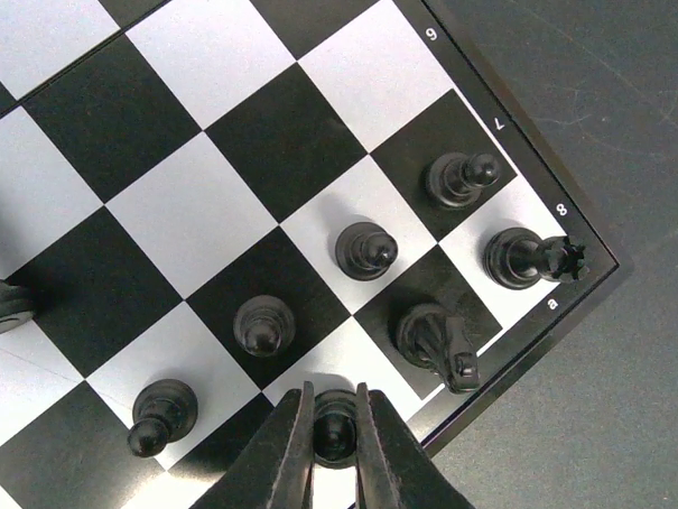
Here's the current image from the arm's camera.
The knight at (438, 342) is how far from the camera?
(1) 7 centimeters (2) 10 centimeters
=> (2)
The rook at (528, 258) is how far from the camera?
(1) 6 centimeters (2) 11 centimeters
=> (2)
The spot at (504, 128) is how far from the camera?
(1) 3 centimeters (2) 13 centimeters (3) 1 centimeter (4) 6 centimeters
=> (2)
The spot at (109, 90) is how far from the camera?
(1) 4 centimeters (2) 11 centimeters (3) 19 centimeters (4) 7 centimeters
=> (2)
